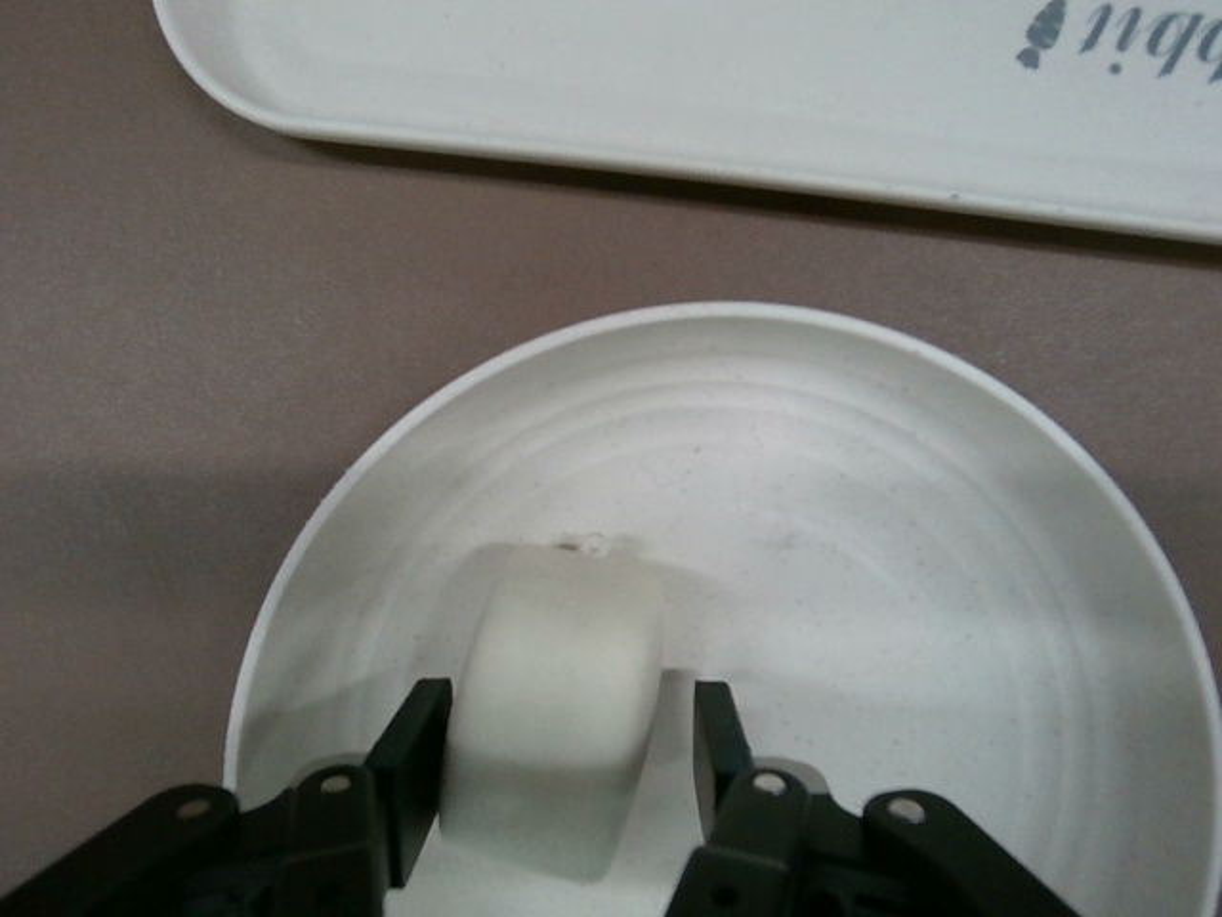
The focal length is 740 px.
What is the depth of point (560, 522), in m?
0.162
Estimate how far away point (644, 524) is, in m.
0.163
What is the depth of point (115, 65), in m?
0.163
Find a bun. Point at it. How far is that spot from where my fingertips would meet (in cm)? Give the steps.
Where the fingertips would meet: at (570, 746), depth ≈ 16.4 cm
Bun: at (566, 719), depth ≈ 13.2 cm
Ahead = object depth - fingertip depth = 13.2 - 16.4 = -3.2 cm
Right of the fingertips ≈ 0.1 cm
Down from the fingertips ≈ -1.7 cm
Distance = √(ahead² + right² + down²) = √((-3.2)² + 0.1² + (-1.7)²) = 3.6 cm
